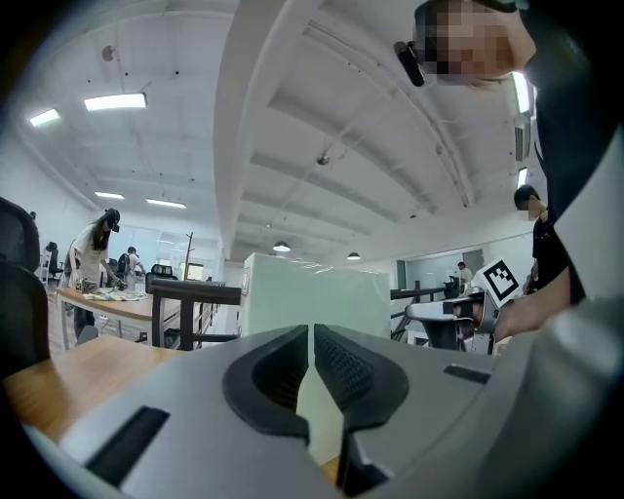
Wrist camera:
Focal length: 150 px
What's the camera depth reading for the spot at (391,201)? 429 cm
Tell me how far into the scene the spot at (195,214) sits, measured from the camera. 424 cm
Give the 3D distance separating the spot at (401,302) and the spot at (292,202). 539 cm
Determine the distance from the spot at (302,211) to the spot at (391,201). 296 cm
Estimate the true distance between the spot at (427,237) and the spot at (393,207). 194 cm
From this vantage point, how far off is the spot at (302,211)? 495 cm
